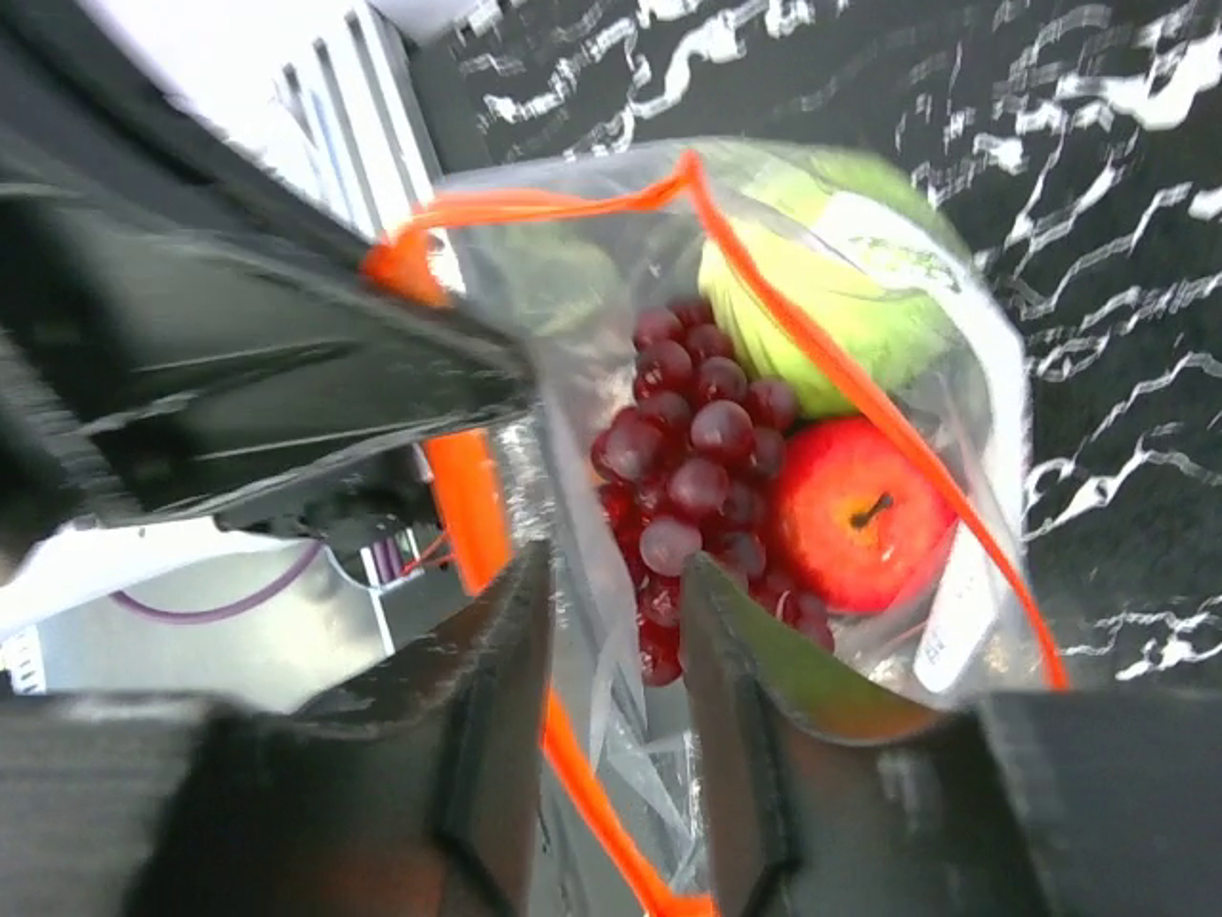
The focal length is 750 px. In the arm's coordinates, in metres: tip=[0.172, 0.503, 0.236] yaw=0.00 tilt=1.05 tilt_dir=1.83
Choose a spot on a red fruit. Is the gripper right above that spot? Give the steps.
Red fruit: pixel (860, 516)
Going straight down, the gripper lands at: (769, 562)
Offset right in the picture ≈ 0.032 m
Offset up in the picture ≈ 0.017 m
Picture right, in the arm's axes = (cos(yaw), sin(yaw)) = (cos(0.00), sin(0.00)) = (1.000, 0.000)
Picture up, in the arm's axes = (-sin(yaw), cos(yaw)) = (0.000, 1.000)
Move = offset right × picture right + offset up × picture up = 0.032 × (1.000, 0.000) + 0.017 × (0.000, 1.000) = (0.032, 0.017) m
New position = tip + move = (0.172, 0.503) + (0.032, 0.017) = (0.204, 0.520) m
Distance to move = √(0.032² + 0.017²) = 0.036 m
Lined up (within 0.02 m)? 0.036 ≥ 0.02, so no
